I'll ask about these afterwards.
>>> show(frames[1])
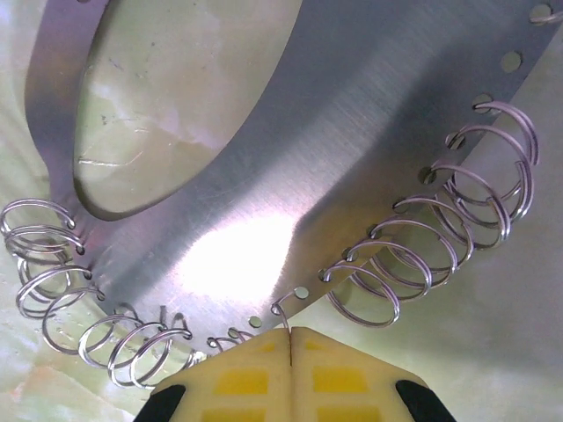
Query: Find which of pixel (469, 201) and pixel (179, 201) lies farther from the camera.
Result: I think pixel (179, 201).
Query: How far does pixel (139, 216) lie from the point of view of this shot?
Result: It's roughly 11.4 cm from the lens.
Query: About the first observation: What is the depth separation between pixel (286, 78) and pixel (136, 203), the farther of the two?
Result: It's 2.3 cm deeper.
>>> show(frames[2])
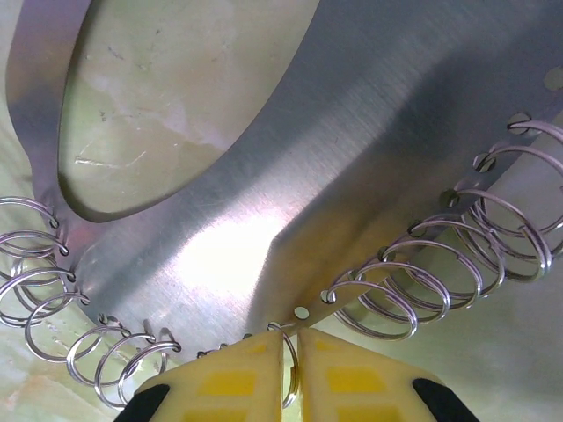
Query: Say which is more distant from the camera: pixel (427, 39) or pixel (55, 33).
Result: Looks like pixel (55, 33).
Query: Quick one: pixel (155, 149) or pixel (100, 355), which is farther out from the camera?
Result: I think pixel (100, 355).
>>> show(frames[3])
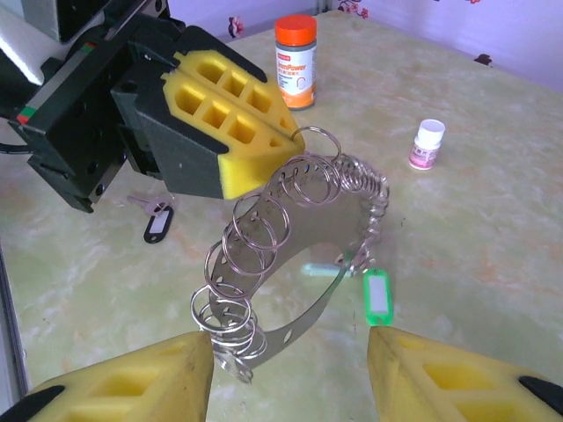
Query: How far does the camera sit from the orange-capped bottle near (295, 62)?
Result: That's 42.7 cm.
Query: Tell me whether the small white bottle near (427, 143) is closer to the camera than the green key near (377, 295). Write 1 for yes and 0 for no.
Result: 0
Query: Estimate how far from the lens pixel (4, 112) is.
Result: That's 15.1 cm.
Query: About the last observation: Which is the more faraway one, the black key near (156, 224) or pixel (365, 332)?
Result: I think the black key near (156, 224).
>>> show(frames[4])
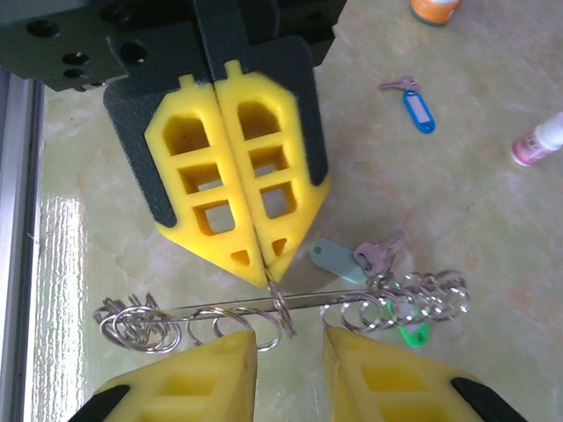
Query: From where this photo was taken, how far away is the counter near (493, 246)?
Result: 29.0 cm or so.
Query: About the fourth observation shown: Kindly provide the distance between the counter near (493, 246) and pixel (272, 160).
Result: ~26.5 cm
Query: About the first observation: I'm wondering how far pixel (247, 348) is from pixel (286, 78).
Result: Straight line: 6.9 cm.
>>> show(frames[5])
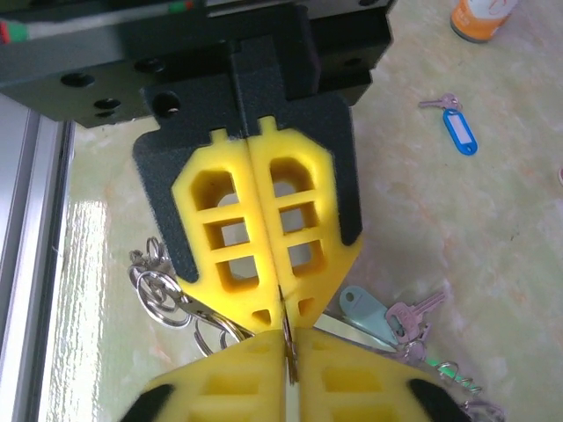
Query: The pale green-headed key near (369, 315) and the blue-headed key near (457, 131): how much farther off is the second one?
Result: Roughly 7.8 cm farther from the camera.
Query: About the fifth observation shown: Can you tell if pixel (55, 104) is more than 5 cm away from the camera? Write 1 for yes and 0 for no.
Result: 1
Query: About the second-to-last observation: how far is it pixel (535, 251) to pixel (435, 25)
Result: It comes to 26.8 cm.
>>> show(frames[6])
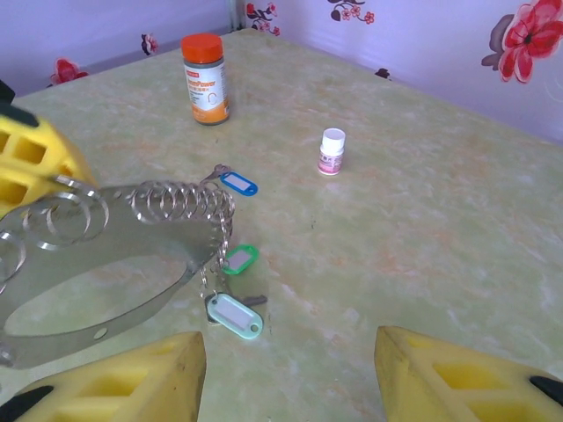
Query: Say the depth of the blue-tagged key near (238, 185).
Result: It's about 39.7 cm away.
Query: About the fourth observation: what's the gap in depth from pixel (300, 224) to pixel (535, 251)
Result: 19.5 cm behind.
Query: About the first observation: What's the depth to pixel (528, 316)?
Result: Somewhere near 9.3 cm.
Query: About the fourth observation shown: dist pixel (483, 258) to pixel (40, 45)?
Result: That's roughly 31.2 cm.
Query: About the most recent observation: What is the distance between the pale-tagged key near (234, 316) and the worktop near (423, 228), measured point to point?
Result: Roughly 22.0 cm.
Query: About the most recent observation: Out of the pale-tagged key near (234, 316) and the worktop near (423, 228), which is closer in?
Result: It looks like the pale-tagged key is nearer.
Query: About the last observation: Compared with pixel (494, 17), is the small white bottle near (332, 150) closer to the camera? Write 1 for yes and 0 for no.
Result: 1
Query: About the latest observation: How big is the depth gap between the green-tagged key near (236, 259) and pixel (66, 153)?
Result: 17.3 cm more distance.
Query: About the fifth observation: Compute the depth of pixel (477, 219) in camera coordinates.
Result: 27.8 cm, roughly.
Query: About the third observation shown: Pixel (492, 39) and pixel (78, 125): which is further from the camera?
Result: That would be pixel (492, 39).
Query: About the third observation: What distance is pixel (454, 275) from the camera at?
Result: The depth is 29.8 cm.
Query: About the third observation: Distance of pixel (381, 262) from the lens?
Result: That's 31.0 cm.
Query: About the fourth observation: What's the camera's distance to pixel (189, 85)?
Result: The depth is 8.4 cm.
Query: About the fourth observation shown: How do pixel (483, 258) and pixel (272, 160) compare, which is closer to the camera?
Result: Pixel (272, 160) is closer to the camera.
